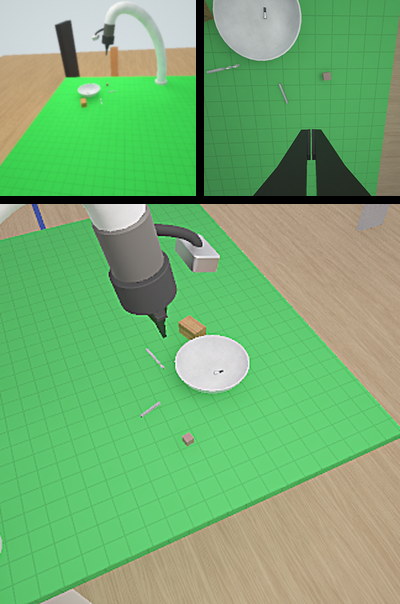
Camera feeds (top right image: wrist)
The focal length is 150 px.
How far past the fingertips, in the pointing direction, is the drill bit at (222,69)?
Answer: approximately 25.7 cm
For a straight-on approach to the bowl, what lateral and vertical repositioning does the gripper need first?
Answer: left 12.0 cm; up 7.2 cm
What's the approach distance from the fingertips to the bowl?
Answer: approximately 27.4 cm
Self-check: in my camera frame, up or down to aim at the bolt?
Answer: up
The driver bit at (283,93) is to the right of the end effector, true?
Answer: no
